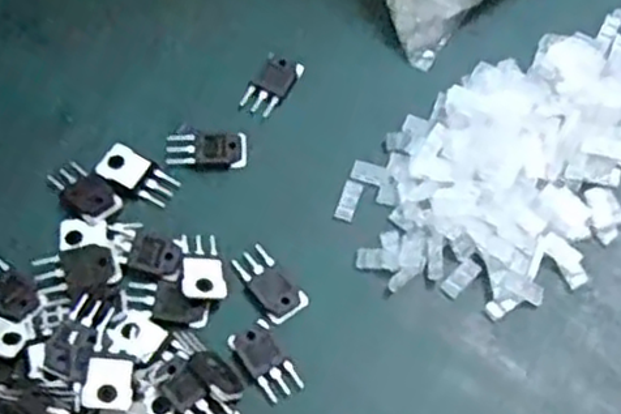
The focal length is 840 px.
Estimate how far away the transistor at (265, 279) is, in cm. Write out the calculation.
Endpoints: (245, 251), (291, 318)
Actual span ≈ 3.0 cm
Span in the image = √((291 - 245)² + (318 - 251)²) = 81 px
Depth = focal length · actual span / span in the image = 840 · 3.0 / 81 = 31.1 cm
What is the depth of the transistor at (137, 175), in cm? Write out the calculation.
Endpoints: (104, 153), (169, 199)
Actual span ≈ 3.1 cm
Span in the image = √((169 - 104)² + (199 - 153)²) = 80 px
Depth = focal length · actual span / span in the image = 840 · 3.1 / 80 = 32.5 cm
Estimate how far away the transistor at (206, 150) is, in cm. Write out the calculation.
Endpoints: (165, 149), (247, 151)
Actual span ≈ 3.3 cm
Span in the image = √((247 - 165)² + (151 - 149)²) = 82 px
Depth = focal length · actual span / span in the image = 840 · 3.3 / 82 = 33.8 cm
